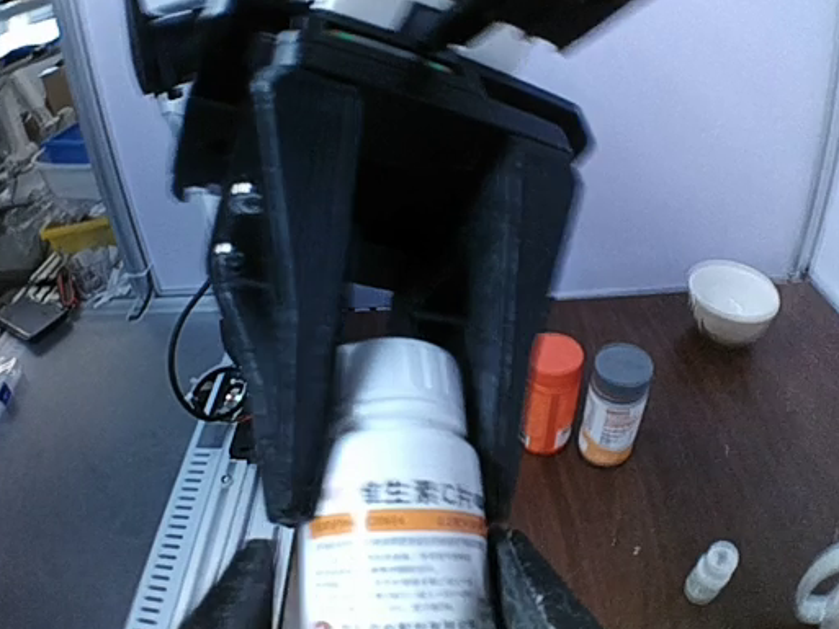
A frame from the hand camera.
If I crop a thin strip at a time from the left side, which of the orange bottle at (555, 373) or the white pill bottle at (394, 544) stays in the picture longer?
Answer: the orange bottle
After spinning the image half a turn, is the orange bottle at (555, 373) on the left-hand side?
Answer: yes
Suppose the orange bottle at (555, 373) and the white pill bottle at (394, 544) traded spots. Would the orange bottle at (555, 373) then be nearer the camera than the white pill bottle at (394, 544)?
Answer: yes
